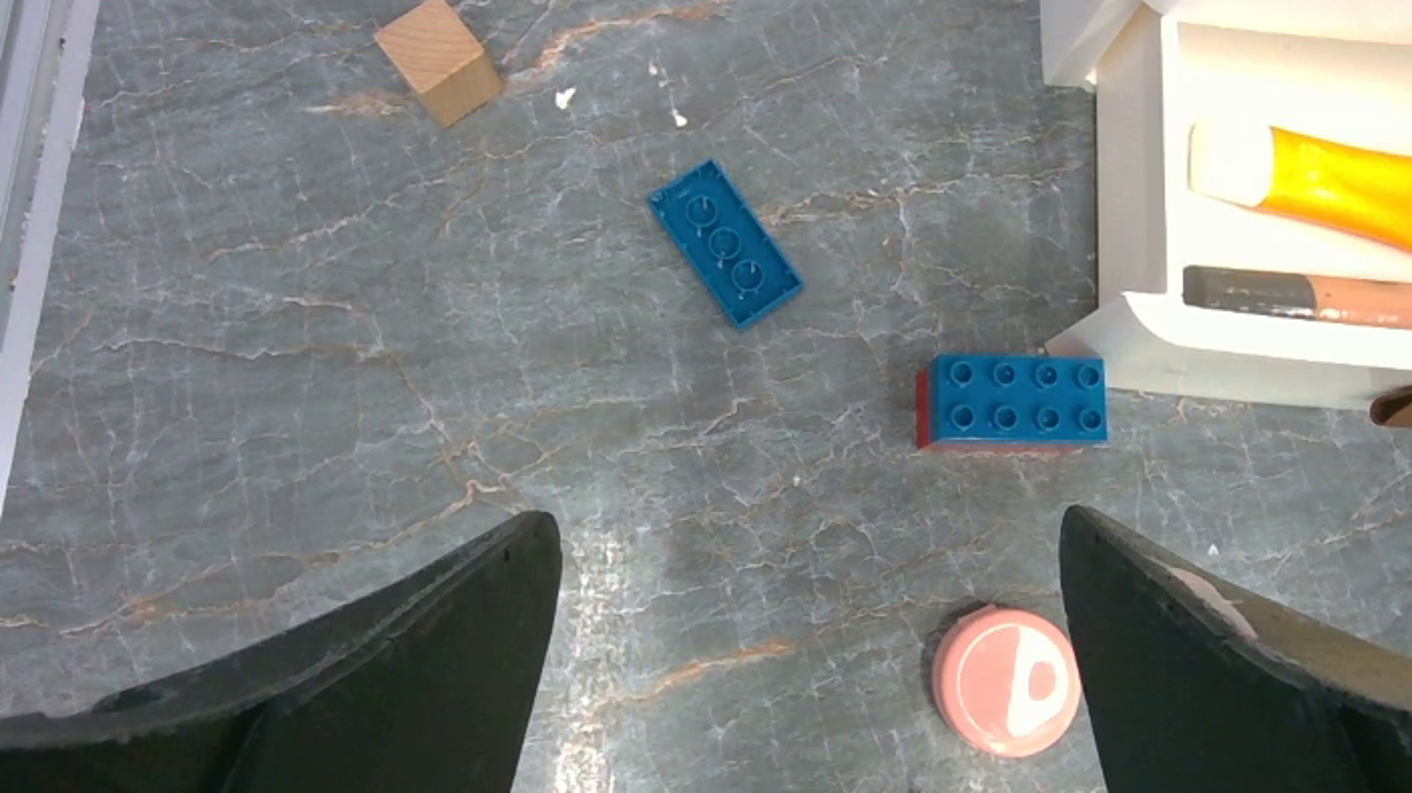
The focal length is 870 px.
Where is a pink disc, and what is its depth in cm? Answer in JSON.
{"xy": [1003, 681], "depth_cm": 32.4}
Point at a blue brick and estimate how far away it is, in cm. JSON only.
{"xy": [1013, 400], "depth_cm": 31.8}
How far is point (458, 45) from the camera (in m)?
0.32
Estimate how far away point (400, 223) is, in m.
0.34
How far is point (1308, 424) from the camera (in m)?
0.37
